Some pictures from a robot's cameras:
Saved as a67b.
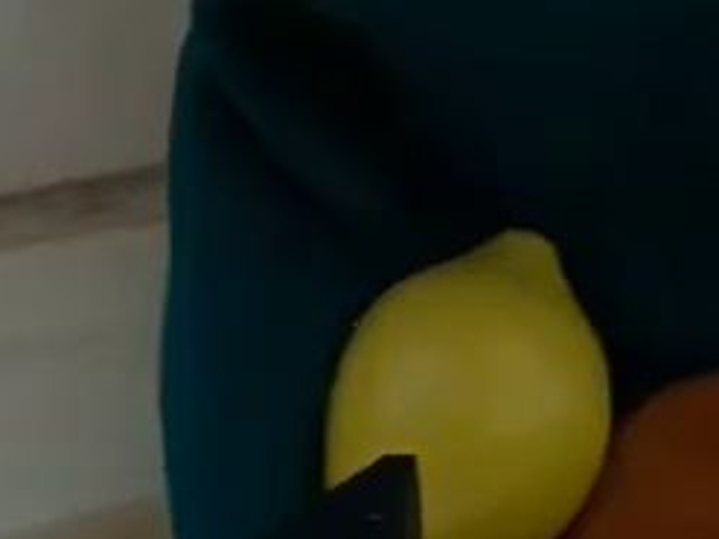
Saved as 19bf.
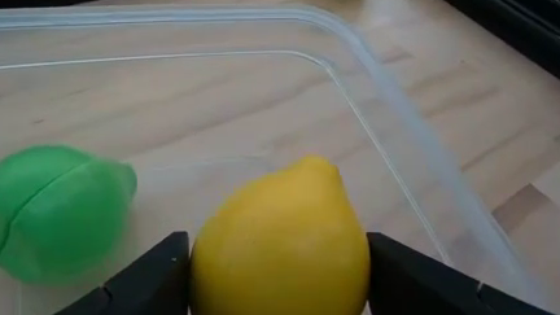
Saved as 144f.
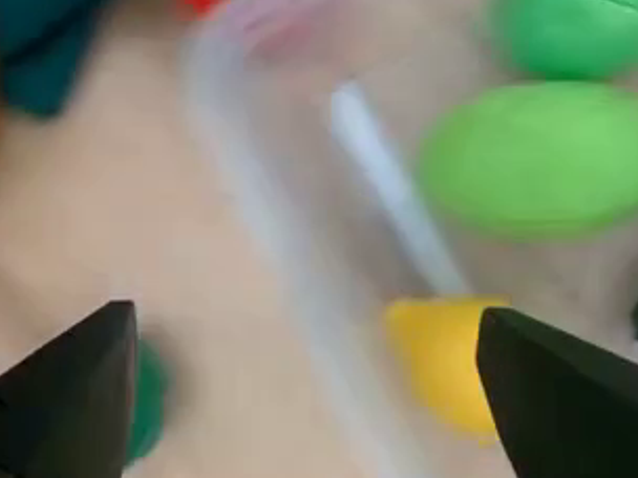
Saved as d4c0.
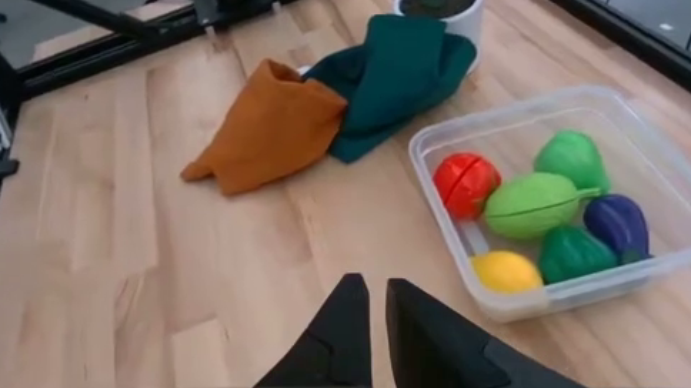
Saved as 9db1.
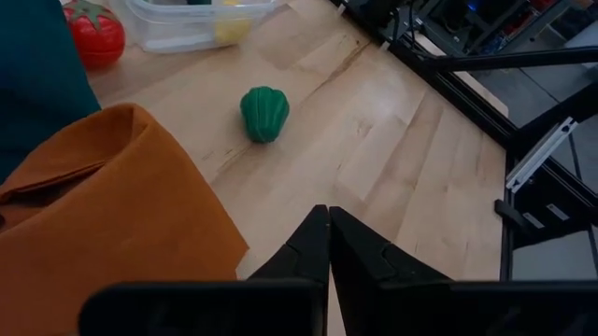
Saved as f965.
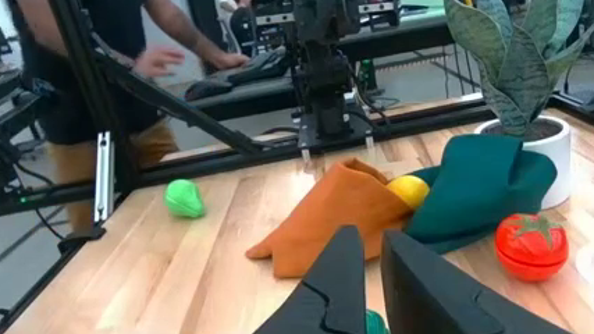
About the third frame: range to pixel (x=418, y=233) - 256 mm
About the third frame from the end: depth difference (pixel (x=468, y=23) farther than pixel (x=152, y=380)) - 136 mm
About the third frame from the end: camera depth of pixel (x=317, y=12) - 710 mm
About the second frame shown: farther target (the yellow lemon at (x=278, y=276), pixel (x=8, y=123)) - Pixel (x=8, y=123)
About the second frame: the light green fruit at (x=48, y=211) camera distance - 118 mm
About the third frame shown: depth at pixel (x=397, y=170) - 257 mm
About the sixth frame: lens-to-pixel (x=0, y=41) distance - 4302 mm
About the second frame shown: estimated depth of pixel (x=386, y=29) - 327 mm
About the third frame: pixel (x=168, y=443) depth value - 277 mm
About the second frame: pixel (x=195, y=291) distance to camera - 88 mm
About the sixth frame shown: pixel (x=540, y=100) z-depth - 438 mm
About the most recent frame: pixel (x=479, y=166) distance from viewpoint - 411 mm
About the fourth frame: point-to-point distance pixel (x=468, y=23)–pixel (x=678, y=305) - 321 mm
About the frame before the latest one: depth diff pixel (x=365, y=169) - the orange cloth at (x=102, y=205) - 219 mm
